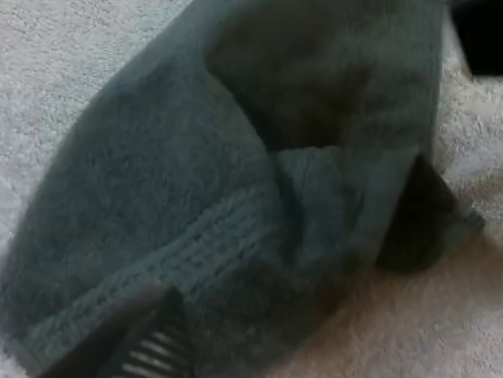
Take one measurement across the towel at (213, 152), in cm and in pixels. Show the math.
True size: about 16.7 cm
Edges: (147, 47), (321, 323)
Size in pixels = sqrt((321 - 147)^2 + (323 - 47)^2) = 326 px
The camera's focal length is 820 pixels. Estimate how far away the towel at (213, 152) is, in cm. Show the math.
Distance = focal length * true size / size in pixels = 820 * 16.7 / 326 = 42.0 cm
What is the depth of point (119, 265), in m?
0.340
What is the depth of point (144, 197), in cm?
36.6
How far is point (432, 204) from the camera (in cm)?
43.3
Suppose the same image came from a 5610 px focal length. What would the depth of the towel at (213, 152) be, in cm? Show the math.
Distance = focal length * true size / size in pixels = 5610 * 16.7 / 326 = 287.4 cm
